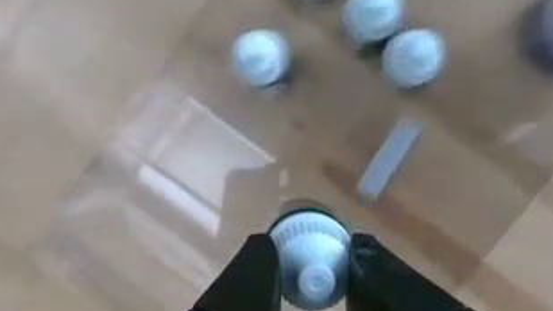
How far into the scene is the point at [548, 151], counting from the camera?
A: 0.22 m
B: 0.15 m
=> A
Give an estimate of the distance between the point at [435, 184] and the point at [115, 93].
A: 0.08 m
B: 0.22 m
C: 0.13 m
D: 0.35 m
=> C
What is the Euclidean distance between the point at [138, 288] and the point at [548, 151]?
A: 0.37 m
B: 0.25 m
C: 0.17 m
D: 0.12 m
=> C
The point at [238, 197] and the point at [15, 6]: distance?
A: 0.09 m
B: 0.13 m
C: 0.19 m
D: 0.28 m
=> B
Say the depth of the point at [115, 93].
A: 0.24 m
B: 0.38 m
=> A
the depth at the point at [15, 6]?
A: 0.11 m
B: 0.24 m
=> B
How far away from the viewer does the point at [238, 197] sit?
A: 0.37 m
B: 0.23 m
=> B
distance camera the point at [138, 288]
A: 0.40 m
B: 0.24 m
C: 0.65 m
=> B
